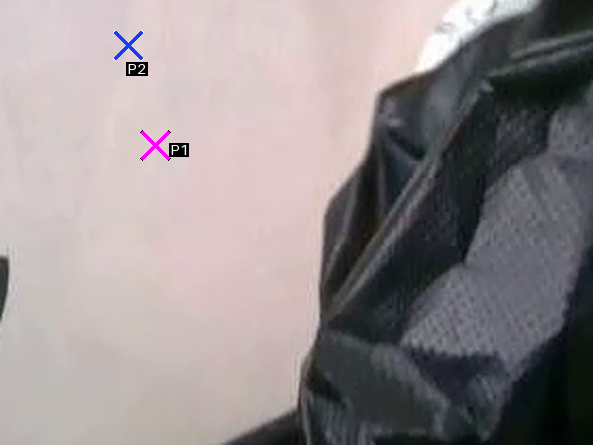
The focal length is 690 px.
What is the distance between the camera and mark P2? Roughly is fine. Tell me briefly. Somewhere near 33cm.
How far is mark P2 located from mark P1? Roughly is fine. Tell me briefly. Around 4cm.
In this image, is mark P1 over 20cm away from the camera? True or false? True.
